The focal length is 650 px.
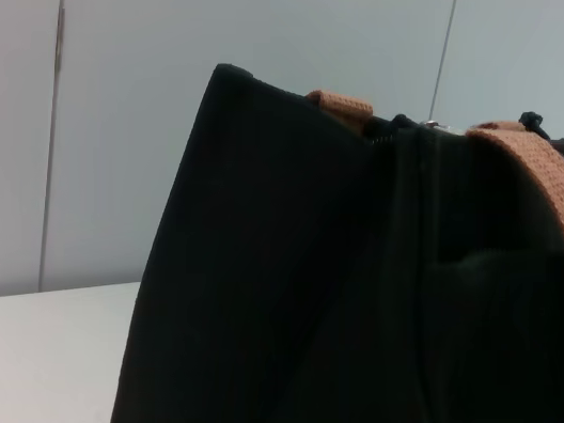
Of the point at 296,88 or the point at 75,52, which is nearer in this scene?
the point at 75,52

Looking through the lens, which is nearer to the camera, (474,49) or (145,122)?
(145,122)

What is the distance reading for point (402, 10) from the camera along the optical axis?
61.5 centimetres

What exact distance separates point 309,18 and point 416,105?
0.582 feet

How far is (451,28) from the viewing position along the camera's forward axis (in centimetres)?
67.3

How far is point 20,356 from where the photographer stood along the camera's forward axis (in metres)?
0.427

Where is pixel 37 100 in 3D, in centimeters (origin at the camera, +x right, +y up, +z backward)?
(-17.2, 7.8, -45.5)

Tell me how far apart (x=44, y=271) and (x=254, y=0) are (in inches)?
10.65

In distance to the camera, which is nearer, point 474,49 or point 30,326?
point 30,326

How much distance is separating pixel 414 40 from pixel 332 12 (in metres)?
0.116

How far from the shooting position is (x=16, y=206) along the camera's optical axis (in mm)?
475

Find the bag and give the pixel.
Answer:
[292,294]

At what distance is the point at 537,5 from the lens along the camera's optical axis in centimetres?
78.8

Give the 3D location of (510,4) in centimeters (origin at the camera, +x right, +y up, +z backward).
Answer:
(25.8, 23.5, -74.8)

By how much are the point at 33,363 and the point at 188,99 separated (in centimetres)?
22.6

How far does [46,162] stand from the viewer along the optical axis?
1.561 ft

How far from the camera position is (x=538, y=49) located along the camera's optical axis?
0.817 metres

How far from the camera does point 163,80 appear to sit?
49.8 centimetres
